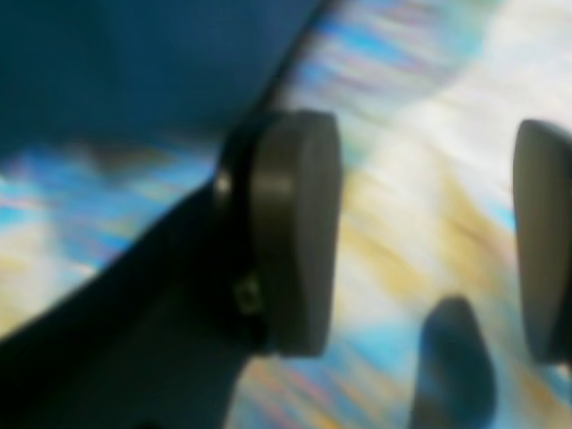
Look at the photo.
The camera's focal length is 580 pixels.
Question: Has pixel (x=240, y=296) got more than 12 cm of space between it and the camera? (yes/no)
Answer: no

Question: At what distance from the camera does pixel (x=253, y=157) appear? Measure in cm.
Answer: About 8.9 cm from the camera.

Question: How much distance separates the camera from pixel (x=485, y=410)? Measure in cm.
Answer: Around 16.8 cm.

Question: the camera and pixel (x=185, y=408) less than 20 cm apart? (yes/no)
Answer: yes

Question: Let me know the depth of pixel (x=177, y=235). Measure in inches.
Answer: Roughly 3.4 in from the viewpoint.

